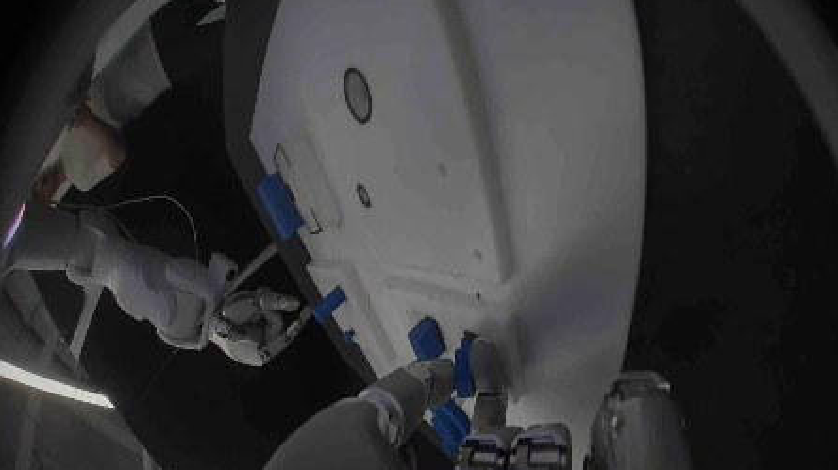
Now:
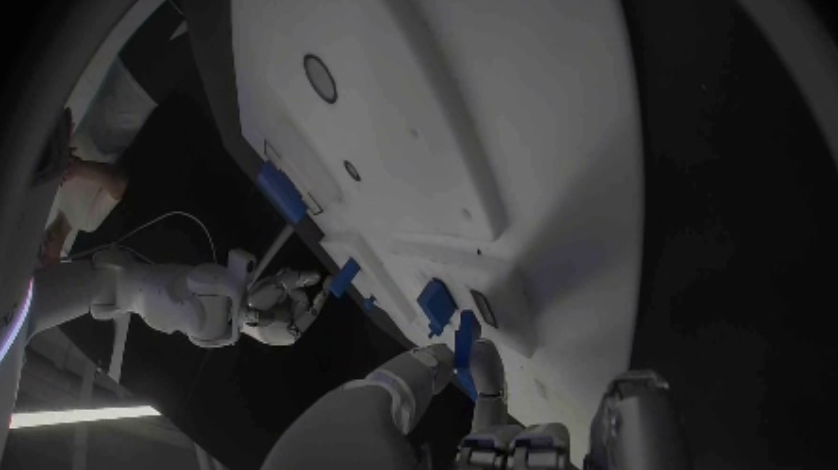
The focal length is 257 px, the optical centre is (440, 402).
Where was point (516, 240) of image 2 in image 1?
[519, 287]
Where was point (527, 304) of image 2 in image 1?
[518, 351]
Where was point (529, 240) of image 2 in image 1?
[531, 288]
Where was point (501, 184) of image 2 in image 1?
[513, 232]
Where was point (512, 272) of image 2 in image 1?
[510, 317]
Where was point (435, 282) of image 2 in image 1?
[427, 320]
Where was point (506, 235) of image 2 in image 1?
[512, 280]
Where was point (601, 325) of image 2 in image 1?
[588, 373]
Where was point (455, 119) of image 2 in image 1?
[485, 164]
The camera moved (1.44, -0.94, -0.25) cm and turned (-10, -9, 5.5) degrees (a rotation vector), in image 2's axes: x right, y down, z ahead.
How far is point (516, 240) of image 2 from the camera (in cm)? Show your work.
In image 1: (519, 287)
Lens distortion: too large to triangulate
Depth by eye ≈ 9.5 cm
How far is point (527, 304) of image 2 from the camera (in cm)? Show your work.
In image 1: (518, 351)
Lens distortion: too large to triangulate
Depth by eye ≈ 12.1 cm
